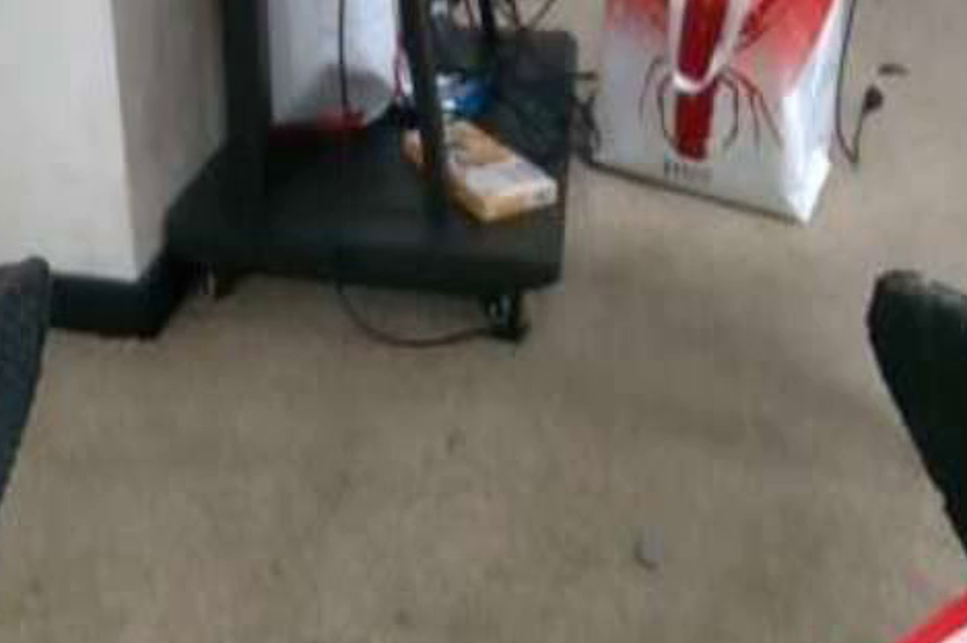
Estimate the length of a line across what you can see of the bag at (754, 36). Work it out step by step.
True size ≈ 27.4 cm
Edge pixels: (607, 19), (840, 46)
Apparent size = √((840 - 607)² + (46 - 19)²) = 235 px
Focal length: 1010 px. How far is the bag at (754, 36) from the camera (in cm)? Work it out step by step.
Depth = focal length × true size / apparent size = 1010 × 27.4 / 235 = 117.8 cm
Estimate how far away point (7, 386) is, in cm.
10.3
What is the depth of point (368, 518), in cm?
80.2
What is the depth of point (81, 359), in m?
0.990
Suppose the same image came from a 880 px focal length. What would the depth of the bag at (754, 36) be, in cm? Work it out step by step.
Depth = focal length × true size / apparent size = 880 × 27.4 / 235 = 102.6 cm
